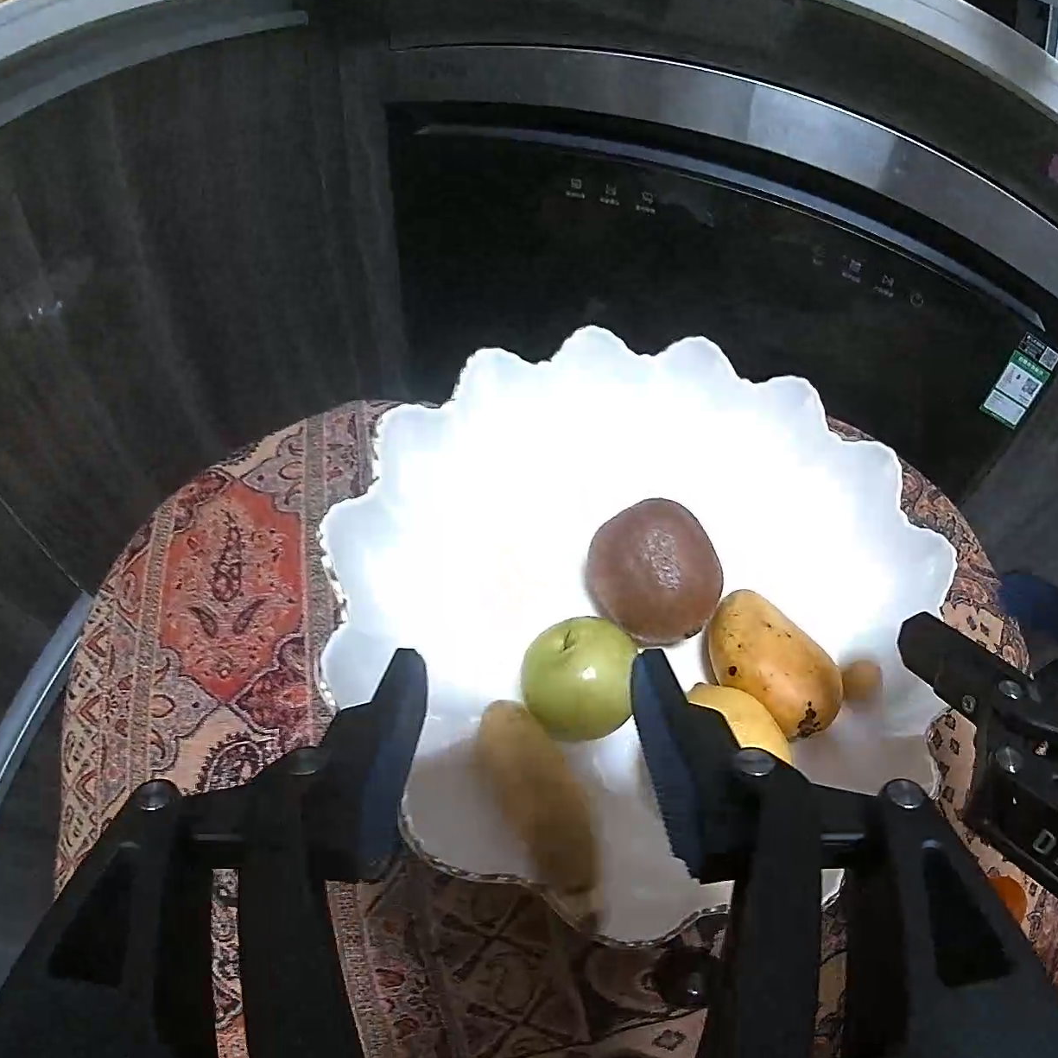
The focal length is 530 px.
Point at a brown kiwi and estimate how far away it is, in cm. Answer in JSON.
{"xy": [654, 568], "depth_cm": 21.3}
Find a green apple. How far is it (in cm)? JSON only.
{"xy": [579, 676], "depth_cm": 19.0}
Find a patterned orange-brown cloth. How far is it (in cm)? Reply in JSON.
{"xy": [233, 597], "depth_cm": 25.3}
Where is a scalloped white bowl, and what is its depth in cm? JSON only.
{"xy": [449, 493], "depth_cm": 24.8}
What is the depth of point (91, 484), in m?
0.28
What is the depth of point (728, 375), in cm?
27.7
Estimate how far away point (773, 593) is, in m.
0.26
